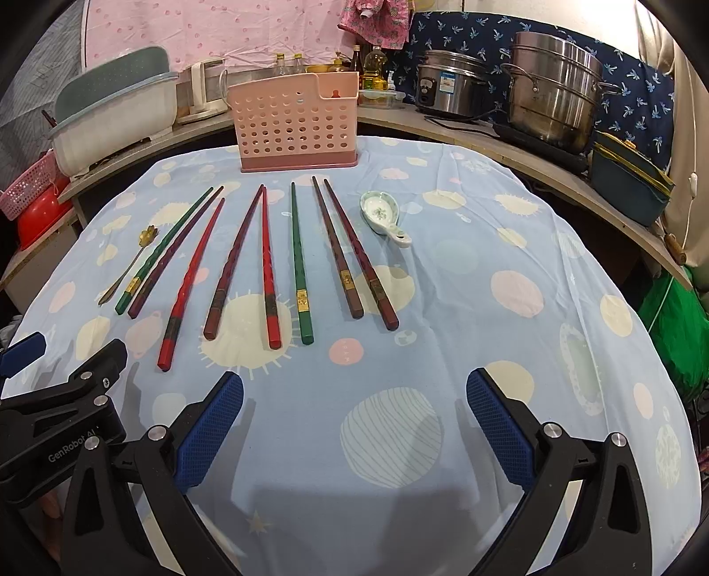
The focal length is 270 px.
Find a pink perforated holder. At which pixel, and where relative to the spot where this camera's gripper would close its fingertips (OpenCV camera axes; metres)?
[295,124], offset (-0.087, -0.279, 0.194)

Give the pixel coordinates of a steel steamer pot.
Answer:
(554, 89)

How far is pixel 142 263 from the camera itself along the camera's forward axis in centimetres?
21.4

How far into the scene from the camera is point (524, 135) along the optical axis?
52.4 cm

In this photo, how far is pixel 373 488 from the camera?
0.099 metres

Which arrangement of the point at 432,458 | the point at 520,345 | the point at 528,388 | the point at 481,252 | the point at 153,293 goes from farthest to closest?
the point at 481,252 → the point at 153,293 → the point at 520,345 → the point at 528,388 → the point at 432,458

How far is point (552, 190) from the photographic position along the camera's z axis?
1.366ft

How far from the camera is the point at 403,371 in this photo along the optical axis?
0.145 m

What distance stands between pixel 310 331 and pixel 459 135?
62.1cm

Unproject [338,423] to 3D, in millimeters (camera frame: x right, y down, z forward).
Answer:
(-9, 60, 123)

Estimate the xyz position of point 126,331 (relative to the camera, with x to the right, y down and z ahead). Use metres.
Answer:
(-0.174, 0.025, 0.152)

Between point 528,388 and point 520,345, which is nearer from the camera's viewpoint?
point 528,388

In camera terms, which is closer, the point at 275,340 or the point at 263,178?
the point at 275,340

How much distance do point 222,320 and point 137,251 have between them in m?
0.176

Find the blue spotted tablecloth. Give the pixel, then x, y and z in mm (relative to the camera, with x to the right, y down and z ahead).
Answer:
(488, 248), at (119, -45, 227)

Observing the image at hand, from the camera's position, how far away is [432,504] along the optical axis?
92mm

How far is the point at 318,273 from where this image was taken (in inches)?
8.01

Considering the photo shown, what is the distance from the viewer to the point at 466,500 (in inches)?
3.61

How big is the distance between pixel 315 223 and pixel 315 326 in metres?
0.124

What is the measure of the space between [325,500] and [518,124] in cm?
85.5

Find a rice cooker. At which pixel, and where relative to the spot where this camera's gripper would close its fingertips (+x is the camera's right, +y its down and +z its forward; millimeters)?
(452, 89), offset (315, -723, 540)

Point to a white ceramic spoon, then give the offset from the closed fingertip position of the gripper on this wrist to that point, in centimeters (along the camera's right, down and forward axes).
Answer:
[386,219], offset (2.7, -11.1, 12.7)

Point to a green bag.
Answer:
(674, 328)
